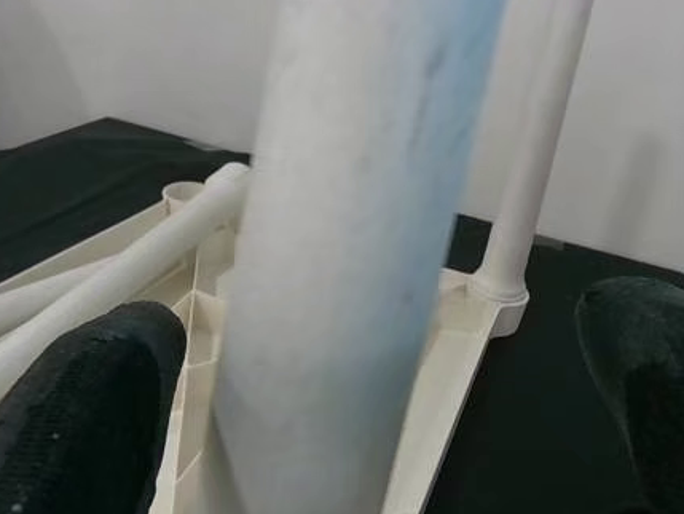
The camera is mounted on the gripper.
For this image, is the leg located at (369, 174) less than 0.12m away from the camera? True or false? True
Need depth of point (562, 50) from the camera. 0.458m
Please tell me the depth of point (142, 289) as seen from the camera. 0.465m
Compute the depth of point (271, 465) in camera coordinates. 0.084m
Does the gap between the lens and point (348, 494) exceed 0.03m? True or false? True
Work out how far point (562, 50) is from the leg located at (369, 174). 0.434m
